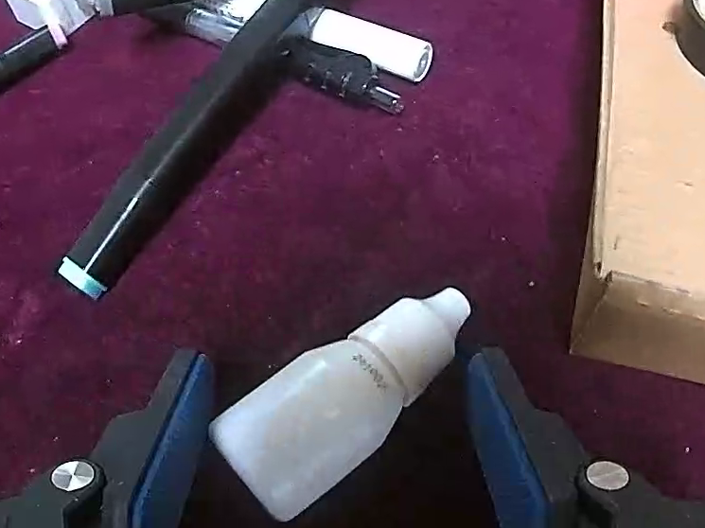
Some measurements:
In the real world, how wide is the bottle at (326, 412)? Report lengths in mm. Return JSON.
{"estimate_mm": 20}
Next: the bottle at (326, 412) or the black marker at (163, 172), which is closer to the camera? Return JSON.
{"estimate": "bottle"}
